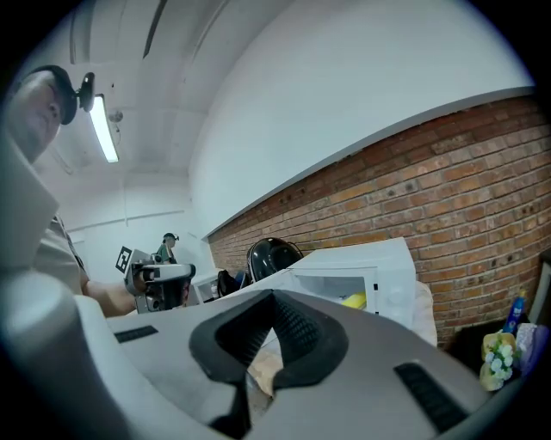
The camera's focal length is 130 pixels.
the surface at x=183, y=222 or the surface at x=359, y=177 in front:
surface at x=359, y=177
the surface at x=352, y=223/the surface at x=200, y=272 farther from lens:
surface at x=200, y=272
distance from camera to the surface at x=366, y=192 (meters):
0.52
the surface at x=199, y=114 distance to camera (meters):
1.33
the surface at x=213, y=132 observed depth (meters):
1.28
3D dist the surface at x=366, y=192 to the surface at x=200, y=272 (meters):
2.79
the surface at x=359, y=177 / the surface at x=213, y=132 distance (meters):
1.62
